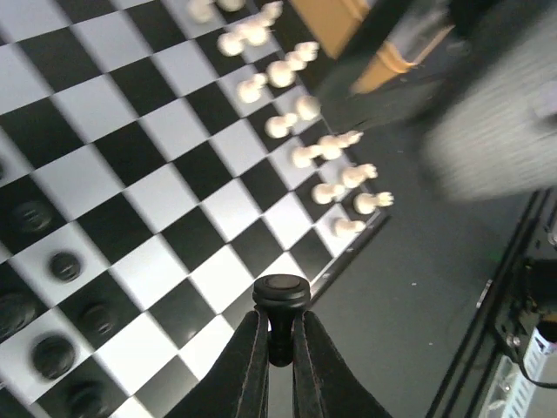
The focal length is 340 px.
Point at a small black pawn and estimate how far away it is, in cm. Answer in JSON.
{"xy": [53, 356], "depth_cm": 16.0}
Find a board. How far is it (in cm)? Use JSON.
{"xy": [148, 178], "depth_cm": 20.4}
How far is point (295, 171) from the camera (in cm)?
25.9
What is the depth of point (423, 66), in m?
0.387
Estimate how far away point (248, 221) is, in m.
0.233
